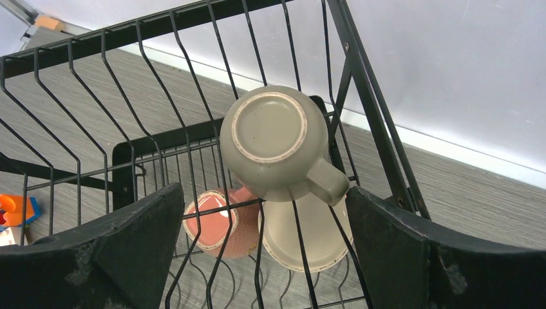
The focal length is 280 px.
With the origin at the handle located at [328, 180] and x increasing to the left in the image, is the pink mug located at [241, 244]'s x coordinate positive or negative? positive
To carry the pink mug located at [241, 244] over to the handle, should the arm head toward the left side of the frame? no
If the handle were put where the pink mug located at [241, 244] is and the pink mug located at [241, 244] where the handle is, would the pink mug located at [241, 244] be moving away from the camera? no
